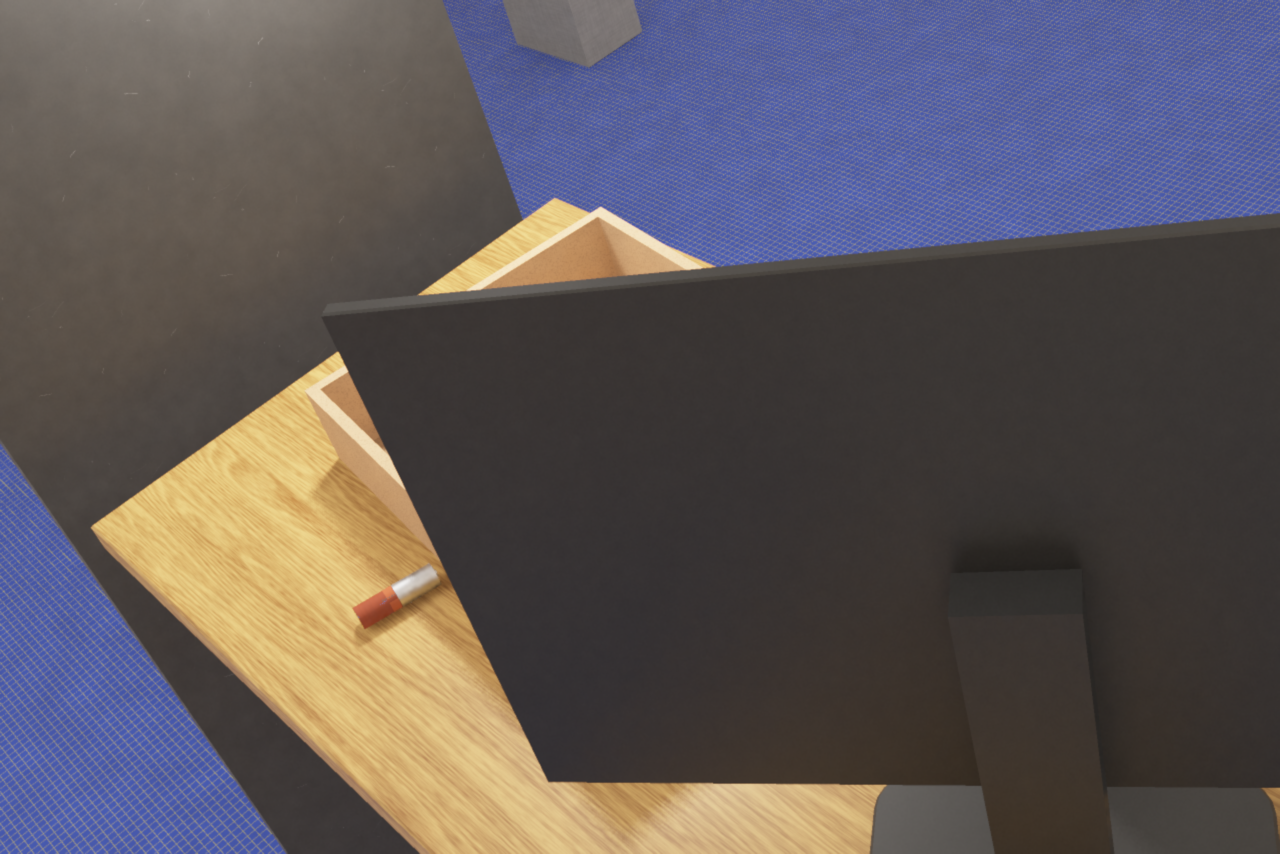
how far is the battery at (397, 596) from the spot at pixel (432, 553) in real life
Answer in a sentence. My estimate is 5.9 cm.
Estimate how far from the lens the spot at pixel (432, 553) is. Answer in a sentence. Its depth is about 121.3 cm.
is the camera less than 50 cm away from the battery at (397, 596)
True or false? False
